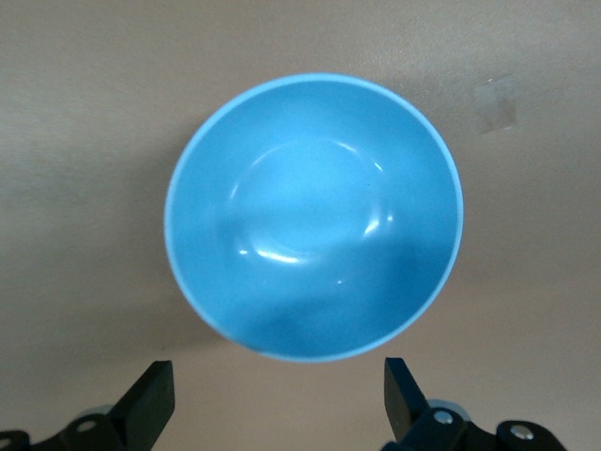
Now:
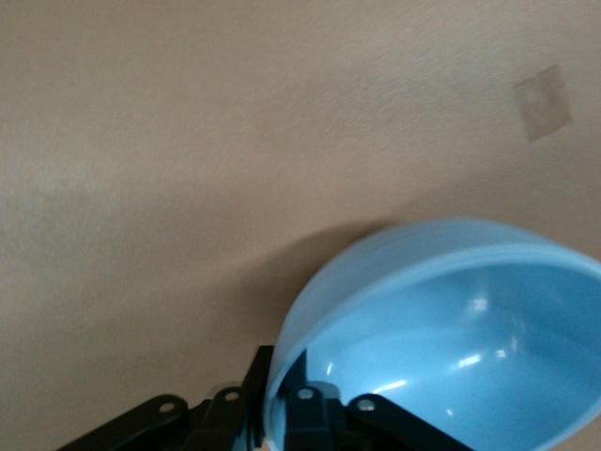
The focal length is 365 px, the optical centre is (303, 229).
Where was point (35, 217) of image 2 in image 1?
[66, 134]
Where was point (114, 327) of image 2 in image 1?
[119, 235]
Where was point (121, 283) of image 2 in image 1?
[130, 199]
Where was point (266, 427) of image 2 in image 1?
moved
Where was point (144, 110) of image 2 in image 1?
[168, 58]
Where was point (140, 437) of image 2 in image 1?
on the gripper
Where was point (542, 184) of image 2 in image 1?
[484, 171]
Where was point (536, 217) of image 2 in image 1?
[476, 198]
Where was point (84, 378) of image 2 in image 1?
[90, 274]
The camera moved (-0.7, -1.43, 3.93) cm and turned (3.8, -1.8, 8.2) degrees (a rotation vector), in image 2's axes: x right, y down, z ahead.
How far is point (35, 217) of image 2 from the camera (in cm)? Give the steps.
Match in image 1: (66, 134)
Lens distortion: small
With the camera's turn undone = (66, 134) rotated by (-3.8, 1.8, -8.2) degrees = (76, 194)
Parallax in x = 76 - 35 = 41 px
Pixels from centre = 76 - 303 = -227 px
Depth = (focal length · move right - pixels from centre · move ahead) / parallax = (365 · (-0.7) - (-227) · 3.93) / 41 = (-255.5 - (-892.11)) / 41 = 636.61 / 41 = 15.5 cm
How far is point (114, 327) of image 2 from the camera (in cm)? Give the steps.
Match in image 1: (119, 235)
Lens distortion: small
With the camera's turn undone = (119, 235) rotated by (-3.8, 1.8, -8.2) degrees = (137, 284)
Parallax in y = 284 - 327 = -43 px
Pixels from centre = 284 - 229 = 55 px
Depth = (focal length · move down - pixels from centre · move ahead) / parallax = (365 · (-1.43) - 55 · 3.93) / (-43) = (-521.95 - 216.15) / (-43) = -738.1 / (-43) = 17.2 cm
